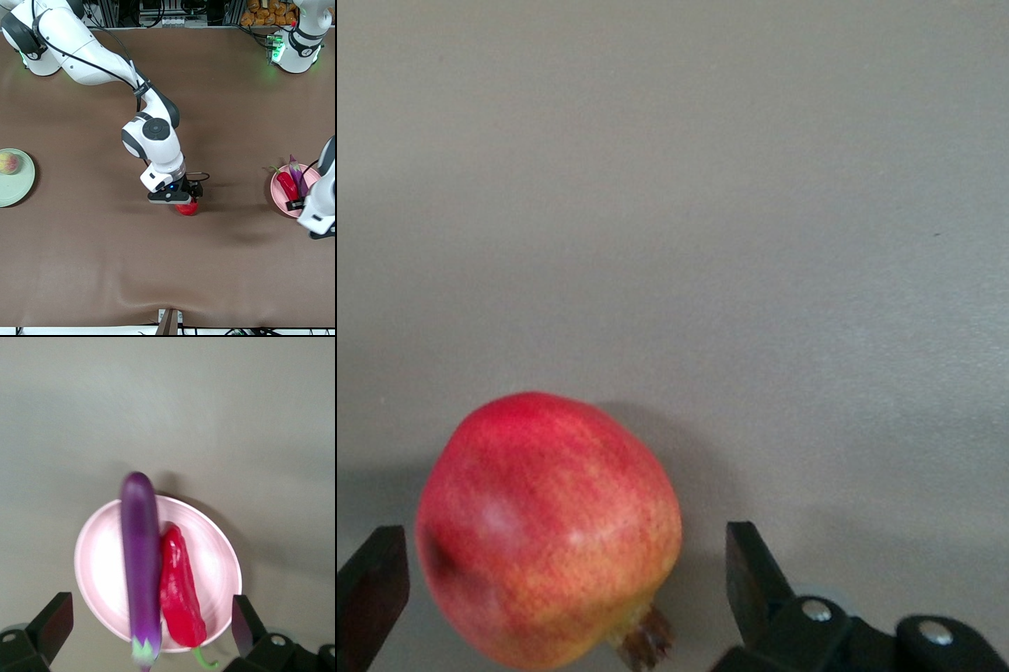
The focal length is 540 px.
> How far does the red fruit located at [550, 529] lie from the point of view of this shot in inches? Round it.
about 5 inches
